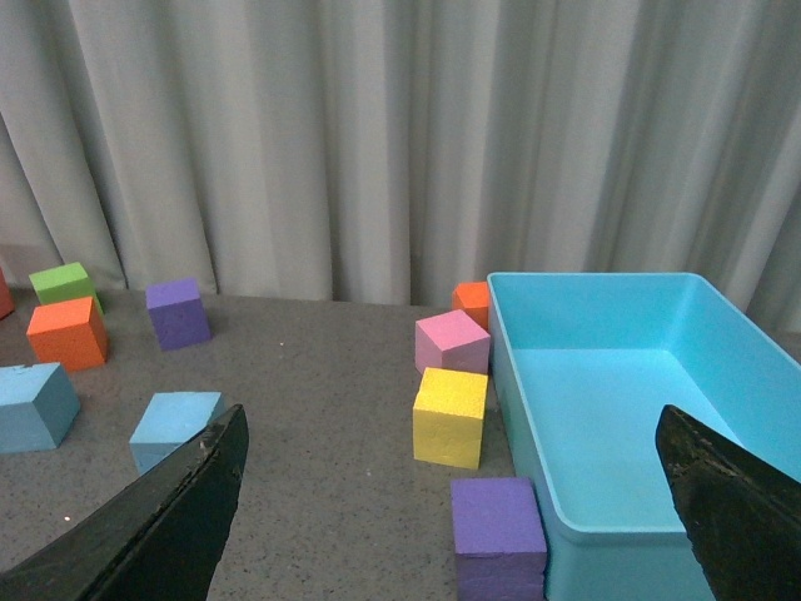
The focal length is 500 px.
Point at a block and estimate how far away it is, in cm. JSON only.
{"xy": [40, 406], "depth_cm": 45.5}
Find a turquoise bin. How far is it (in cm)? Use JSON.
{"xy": [596, 349], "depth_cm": 60.5}
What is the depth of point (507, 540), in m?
0.319
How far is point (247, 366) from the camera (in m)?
0.582
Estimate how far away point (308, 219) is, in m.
0.664
